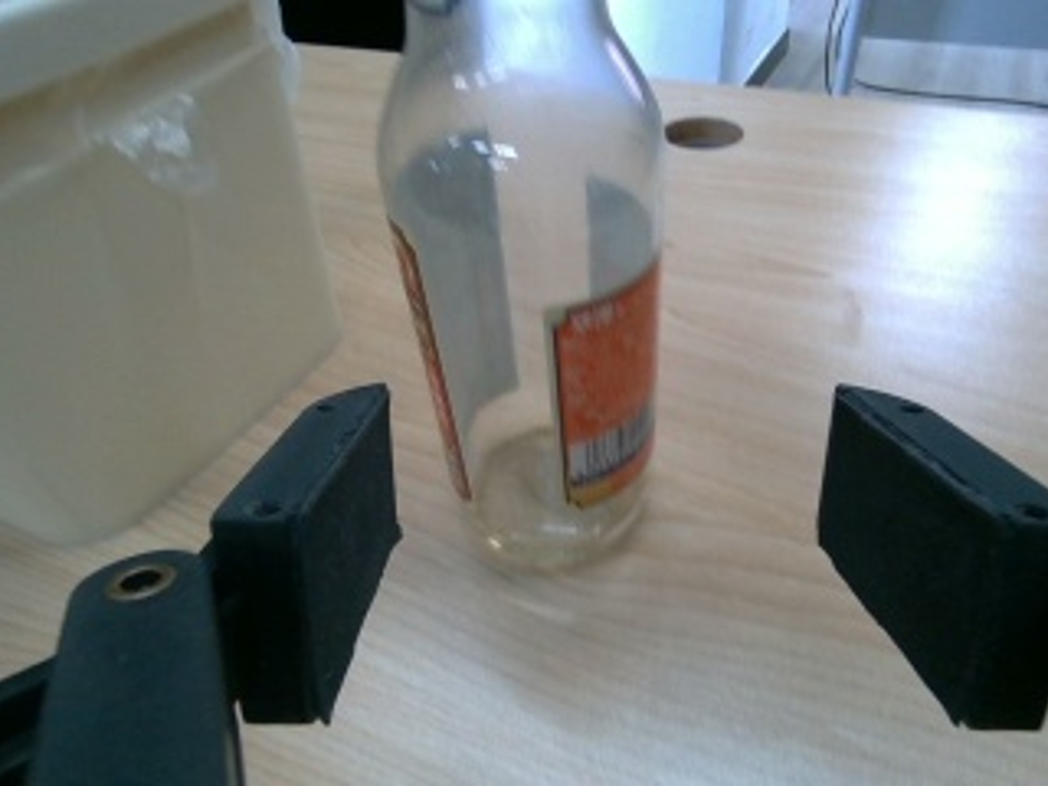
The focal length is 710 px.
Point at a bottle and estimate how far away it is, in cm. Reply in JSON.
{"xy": [532, 276], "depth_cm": 14.2}
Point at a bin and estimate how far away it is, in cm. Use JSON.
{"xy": [63, 276], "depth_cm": 18.9}
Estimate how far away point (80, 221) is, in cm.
18.7
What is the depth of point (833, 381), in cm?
26.3
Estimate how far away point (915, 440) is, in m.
0.08
